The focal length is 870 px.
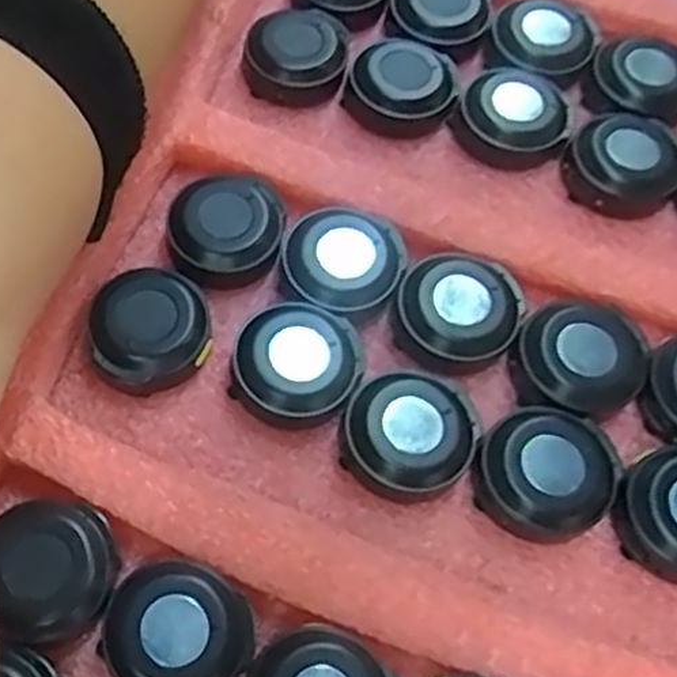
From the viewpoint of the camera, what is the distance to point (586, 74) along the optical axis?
0.883 ft

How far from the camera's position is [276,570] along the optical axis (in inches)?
7.24

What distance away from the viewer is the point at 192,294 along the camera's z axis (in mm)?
210

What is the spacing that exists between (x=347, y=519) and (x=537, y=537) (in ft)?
0.138

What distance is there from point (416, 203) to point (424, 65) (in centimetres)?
4.5

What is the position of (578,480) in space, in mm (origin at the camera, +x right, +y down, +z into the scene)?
(51, 31, 204)

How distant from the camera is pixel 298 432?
211 millimetres

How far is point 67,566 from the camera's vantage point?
0.177 m

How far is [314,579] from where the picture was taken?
184mm

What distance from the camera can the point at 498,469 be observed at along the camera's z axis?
0.204 meters

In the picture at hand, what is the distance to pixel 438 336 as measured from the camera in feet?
0.714

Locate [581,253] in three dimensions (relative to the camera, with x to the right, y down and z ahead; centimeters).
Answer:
(5.8, -2.1, 23.1)

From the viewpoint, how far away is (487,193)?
248mm

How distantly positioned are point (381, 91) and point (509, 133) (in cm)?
3.7

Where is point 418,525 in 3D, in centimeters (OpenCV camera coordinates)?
(1.7, 4.3, 20.6)

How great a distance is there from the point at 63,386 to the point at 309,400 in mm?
59

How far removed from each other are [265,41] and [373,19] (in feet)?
0.158

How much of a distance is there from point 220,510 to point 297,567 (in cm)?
2.0
